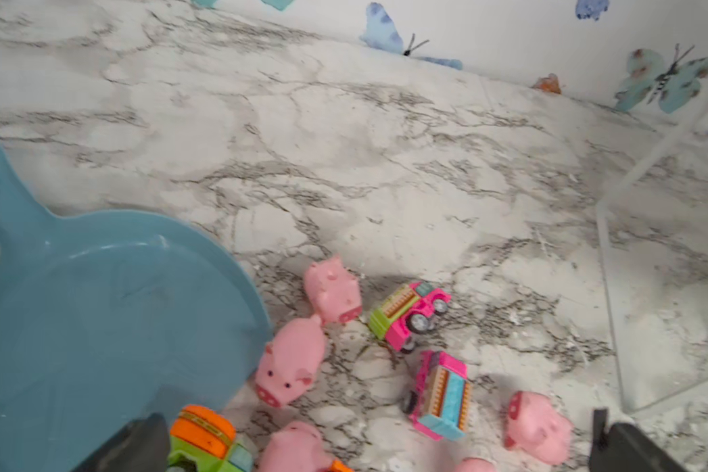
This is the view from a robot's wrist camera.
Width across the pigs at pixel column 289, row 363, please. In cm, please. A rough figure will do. ~3 centimeters
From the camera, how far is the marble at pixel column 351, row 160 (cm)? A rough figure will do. ~39 centimeters
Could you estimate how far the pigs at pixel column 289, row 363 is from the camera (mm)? ~249 millimeters
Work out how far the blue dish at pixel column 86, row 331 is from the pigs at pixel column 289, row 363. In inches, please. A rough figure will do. ~4 inches
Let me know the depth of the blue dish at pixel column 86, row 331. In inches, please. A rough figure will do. ~10 inches
